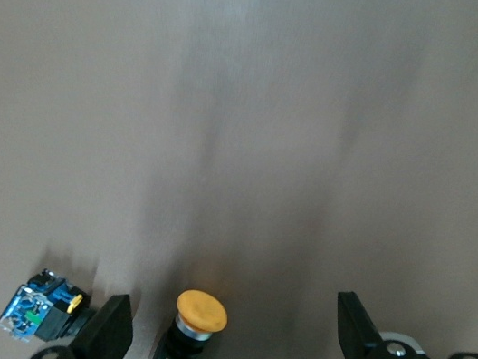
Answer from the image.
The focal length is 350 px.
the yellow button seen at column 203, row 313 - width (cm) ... 3.7
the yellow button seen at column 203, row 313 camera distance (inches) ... 9.4
